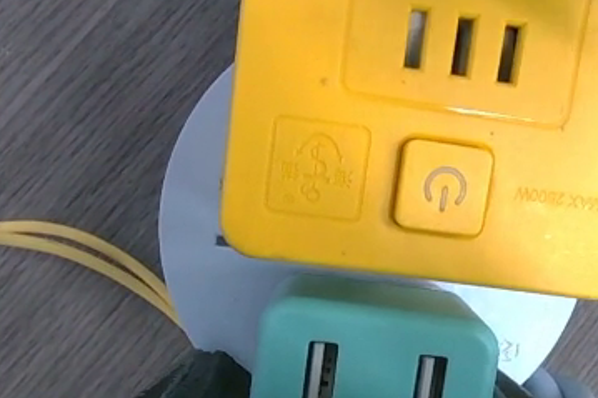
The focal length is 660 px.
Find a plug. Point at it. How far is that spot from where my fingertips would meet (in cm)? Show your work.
Where the fingertips would meet: at (338, 368), depth ≈ 14.9 cm
Plug: at (372, 368), depth ≈ 10.8 cm
Ahead = object depth - fingertip depth = 10.8 - 14.9 = -4.1 cm
Right of the fingertips ≈ 0.7 cm
Down from the fingertips ≈ -0.5 cm
Straight-line distance = √(ahead² + right² + down²) = √((-4.1)² + 0.7² + (-0.5)²) = 4.2 cm
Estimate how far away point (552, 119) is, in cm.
8.8
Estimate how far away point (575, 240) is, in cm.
9.2
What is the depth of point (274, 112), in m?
0.087
